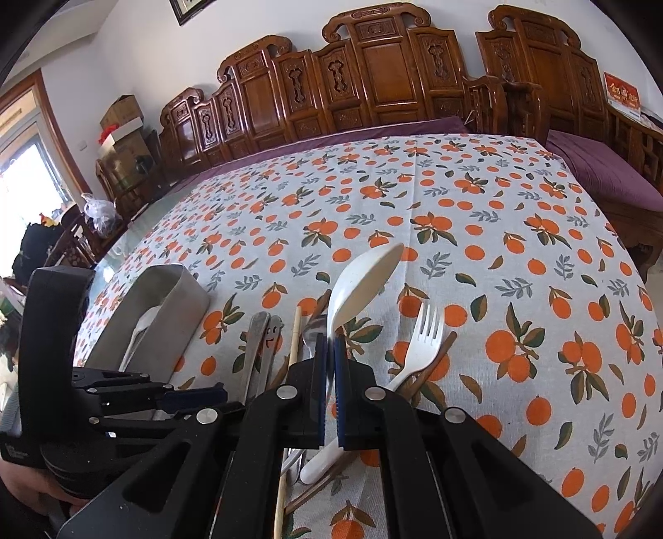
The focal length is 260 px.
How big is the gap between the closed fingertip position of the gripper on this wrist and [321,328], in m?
0.081

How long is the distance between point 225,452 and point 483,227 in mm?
291

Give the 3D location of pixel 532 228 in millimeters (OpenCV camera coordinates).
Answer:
(226, -57, 216)

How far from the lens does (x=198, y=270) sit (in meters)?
0.345

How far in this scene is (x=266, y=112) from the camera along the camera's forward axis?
1.161 m

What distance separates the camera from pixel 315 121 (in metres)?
1.113

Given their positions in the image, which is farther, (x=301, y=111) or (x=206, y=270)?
(x=301, y=111)

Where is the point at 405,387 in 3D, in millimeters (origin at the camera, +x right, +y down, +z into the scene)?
(51, 73, 159)

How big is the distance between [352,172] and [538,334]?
379mm

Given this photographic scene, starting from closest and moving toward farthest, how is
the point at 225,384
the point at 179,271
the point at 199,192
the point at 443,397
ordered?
1. the point at 443,397
2. the point at 225,384
3. the point at 179,271
4. the point at 199,192

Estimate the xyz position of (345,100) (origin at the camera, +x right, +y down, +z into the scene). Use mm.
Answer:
(75, -860, 1001)

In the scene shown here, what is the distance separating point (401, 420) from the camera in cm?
6.4

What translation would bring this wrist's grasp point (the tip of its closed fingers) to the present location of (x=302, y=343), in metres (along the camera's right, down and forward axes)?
(-0.025, 0.017, 0.082)

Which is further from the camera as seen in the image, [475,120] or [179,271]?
[475,120]

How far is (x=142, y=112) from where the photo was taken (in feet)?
4.541

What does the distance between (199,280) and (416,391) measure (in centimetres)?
30.7

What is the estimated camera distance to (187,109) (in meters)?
1.274

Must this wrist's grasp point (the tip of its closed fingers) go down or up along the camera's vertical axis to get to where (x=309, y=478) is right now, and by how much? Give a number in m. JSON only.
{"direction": "down", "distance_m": 0.090}

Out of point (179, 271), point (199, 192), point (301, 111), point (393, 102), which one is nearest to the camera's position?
point (179, 271)

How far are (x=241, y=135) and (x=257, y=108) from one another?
0.204m

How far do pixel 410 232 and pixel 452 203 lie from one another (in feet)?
0.259

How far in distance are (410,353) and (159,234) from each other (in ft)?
2.155

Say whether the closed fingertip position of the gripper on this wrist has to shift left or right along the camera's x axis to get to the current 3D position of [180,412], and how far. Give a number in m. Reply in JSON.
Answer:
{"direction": "left", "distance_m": 0.099}

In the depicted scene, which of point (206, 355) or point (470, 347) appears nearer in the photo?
point (470, 347)

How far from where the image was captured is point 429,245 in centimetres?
24.4

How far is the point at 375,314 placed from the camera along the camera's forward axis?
0.683 feet

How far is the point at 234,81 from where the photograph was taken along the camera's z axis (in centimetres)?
108.6
